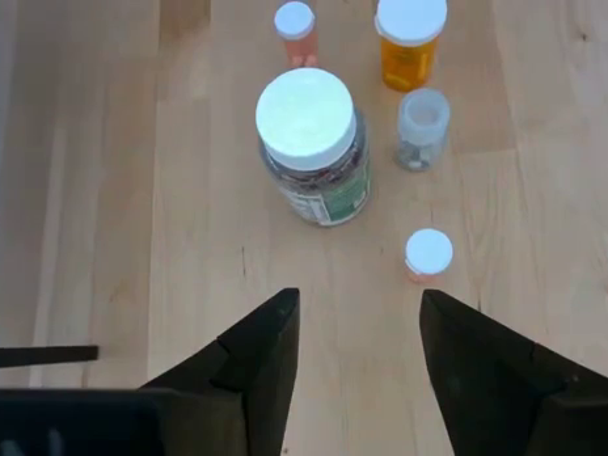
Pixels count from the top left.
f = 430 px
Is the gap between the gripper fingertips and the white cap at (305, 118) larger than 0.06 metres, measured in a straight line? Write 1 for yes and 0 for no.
1
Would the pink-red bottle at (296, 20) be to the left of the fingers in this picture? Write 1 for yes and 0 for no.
1
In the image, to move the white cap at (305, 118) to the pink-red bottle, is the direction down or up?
up
